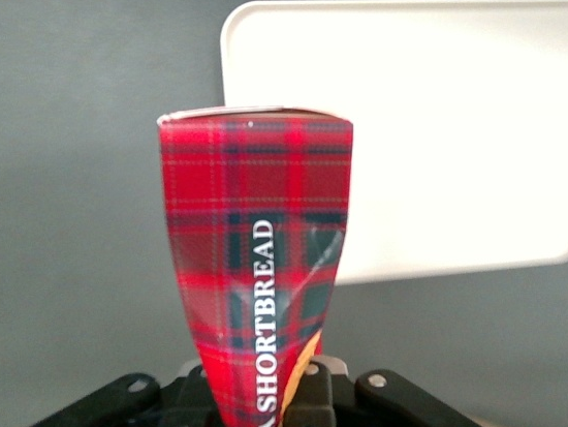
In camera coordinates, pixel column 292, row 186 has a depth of 8.3 cm.
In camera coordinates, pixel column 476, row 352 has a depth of 46.8 cm.
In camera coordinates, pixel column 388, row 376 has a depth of 10.8 cm.
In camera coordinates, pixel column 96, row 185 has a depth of 37.9 cm.
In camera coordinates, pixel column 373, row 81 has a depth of 38.0 cm.
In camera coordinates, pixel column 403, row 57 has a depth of 37.7 cm.
